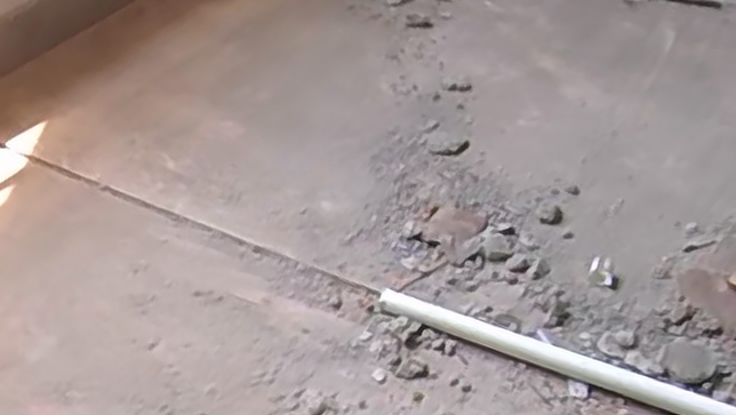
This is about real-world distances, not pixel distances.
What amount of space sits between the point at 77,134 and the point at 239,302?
385 mm

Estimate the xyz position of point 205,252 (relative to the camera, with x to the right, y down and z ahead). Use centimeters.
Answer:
(-17.2, 4.7, 83.8)

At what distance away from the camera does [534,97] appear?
102.9cm

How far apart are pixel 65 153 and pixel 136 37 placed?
295 mm

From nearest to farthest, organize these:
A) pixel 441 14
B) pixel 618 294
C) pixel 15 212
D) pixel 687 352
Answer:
1. pixel 687 352
2. pixel 618 294
3. pixel 15 212
4. pixel 441 14

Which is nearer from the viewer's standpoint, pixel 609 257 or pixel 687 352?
pixel 687 352

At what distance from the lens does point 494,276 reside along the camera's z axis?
0.790 metres

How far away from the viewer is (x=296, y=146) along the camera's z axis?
3.184 feet

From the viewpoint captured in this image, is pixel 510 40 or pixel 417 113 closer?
pixel 417 113

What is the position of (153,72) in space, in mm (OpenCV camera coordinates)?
(-308, -194, 1128)

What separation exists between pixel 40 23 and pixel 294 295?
74.2 centimetres

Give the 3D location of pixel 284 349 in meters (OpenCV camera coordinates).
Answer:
(-0.077, 0.129, 0.734)

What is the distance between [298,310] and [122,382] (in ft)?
0.567

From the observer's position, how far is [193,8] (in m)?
1.256

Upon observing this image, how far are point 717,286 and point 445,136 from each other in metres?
0.357

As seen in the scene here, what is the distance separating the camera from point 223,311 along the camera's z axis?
0.775m

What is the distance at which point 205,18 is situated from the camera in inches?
48.95

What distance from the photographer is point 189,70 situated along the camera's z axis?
1126mm

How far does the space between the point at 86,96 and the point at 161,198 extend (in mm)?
273

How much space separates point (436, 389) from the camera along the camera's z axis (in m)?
0.690

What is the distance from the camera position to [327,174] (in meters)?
0.920

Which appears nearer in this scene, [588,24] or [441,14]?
[588,24]

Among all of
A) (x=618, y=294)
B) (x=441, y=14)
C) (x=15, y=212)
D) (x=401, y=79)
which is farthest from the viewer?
(x=441, y=14)
